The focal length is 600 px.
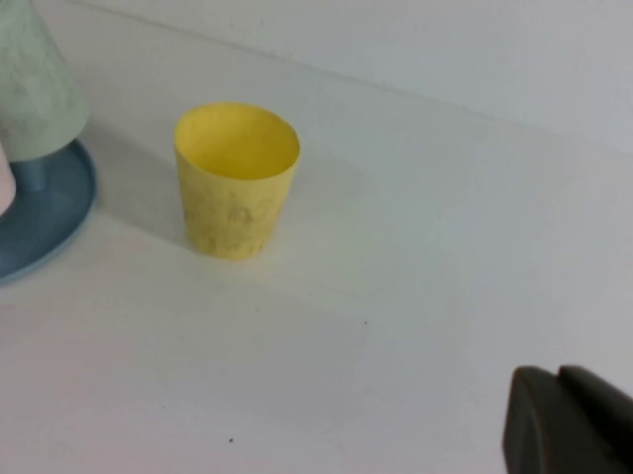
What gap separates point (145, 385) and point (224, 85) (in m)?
0.305

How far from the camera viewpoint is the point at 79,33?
0.551m

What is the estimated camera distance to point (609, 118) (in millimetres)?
563

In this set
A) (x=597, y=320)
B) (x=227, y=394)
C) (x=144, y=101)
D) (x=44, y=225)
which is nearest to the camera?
(x=227, y=394)

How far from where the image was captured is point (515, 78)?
21.80 inches

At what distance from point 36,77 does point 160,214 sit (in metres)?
0.121

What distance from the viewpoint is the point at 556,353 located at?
40.2 cm

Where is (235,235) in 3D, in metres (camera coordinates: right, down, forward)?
(-0.050, -0.009, 0.378)

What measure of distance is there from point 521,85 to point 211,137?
31.9cm

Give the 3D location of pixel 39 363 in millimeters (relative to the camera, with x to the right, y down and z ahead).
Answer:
(-150, 62, 330)

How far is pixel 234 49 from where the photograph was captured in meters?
0.582

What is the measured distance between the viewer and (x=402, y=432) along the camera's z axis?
1.128 ft

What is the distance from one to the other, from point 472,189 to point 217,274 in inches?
9.23

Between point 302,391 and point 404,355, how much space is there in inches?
2.83

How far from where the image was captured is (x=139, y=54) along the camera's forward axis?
0.547 m

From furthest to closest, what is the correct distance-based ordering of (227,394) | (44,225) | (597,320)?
(597,320) → (44,225) → (227,394)

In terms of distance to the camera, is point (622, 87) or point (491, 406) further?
point (622, 87)

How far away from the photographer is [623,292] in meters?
0.453

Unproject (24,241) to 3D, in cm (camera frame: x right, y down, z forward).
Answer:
(-18.1, -0.5, 37.8)

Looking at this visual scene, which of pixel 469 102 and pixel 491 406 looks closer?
pixel 491 406

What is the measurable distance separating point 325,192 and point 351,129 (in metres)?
0.089

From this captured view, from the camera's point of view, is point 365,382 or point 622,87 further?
point 622,87

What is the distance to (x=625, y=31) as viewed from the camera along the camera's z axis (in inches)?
19.83
